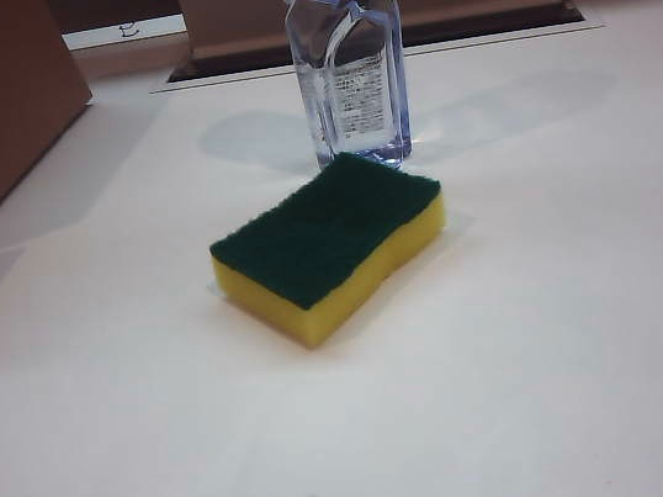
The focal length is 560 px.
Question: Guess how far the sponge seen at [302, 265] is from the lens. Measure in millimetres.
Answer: about 258 mm

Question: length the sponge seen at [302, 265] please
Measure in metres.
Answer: about 0.106 m

